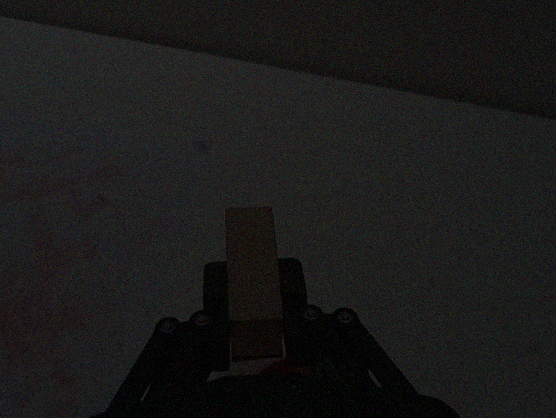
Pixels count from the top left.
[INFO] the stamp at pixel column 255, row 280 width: 1.8 centimetres
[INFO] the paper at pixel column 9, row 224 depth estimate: 28.4 centimetres
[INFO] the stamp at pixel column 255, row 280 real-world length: 5.1 centimetres
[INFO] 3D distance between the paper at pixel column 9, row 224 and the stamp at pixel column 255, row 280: 19.0 centimetres
